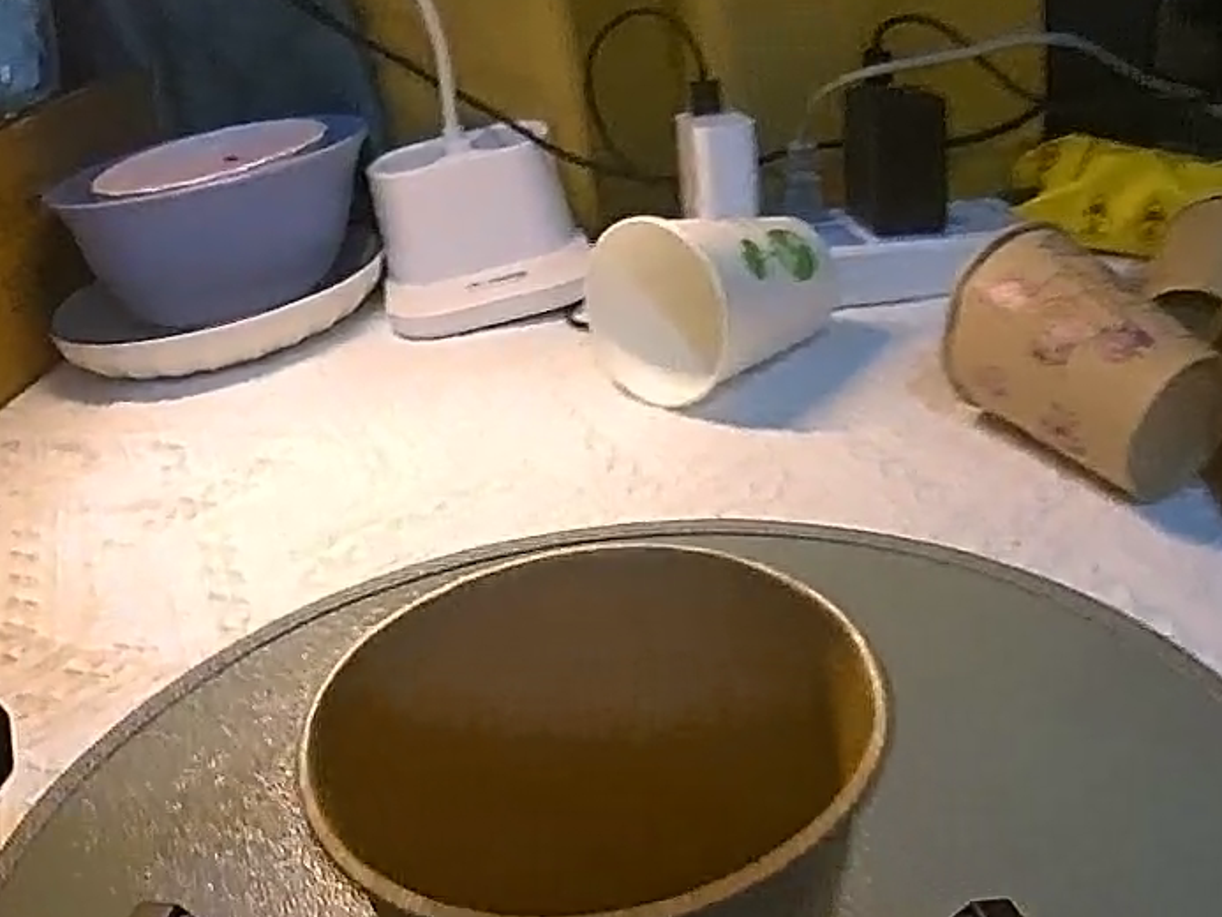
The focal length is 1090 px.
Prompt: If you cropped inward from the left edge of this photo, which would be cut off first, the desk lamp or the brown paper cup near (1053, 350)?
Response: the desk lamp

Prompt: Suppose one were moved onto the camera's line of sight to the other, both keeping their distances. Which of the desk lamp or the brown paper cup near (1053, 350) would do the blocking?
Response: the brown paper cup

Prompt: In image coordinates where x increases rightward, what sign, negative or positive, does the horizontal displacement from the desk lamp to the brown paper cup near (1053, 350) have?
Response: positive

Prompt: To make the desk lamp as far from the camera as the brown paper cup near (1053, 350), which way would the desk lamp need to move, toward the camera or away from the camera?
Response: toward the camera

